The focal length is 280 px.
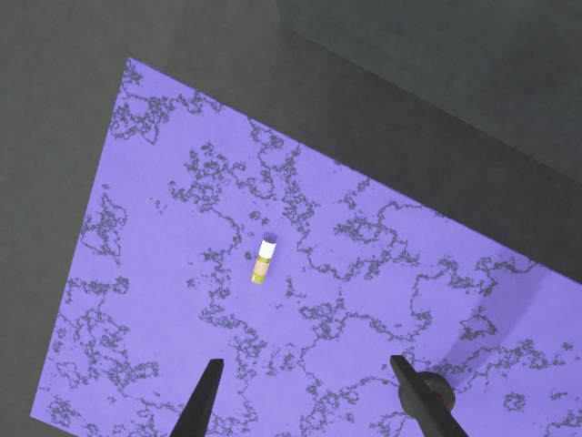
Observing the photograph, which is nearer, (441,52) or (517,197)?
(441,52)

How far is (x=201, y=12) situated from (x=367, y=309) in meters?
1.19

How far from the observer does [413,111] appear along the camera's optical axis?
1.10 meters

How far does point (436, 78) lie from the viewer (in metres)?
0.84

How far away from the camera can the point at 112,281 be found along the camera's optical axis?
481 millimetres

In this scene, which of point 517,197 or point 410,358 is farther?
point 517,197

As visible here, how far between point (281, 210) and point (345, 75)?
2.863ft

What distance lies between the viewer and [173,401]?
0.55 meters

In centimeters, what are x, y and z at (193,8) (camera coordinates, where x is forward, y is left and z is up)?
(105.5, 36.5, 78.2)

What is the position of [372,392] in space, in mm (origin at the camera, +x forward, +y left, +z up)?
(506, -146, -312)

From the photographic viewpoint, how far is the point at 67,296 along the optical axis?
496 mm

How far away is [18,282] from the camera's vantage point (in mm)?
1442

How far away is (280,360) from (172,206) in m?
0.32

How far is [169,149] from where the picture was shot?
16.28 inches

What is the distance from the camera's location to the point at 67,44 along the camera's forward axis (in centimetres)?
111.9

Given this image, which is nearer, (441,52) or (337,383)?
(337,383)

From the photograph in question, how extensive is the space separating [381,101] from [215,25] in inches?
27.32
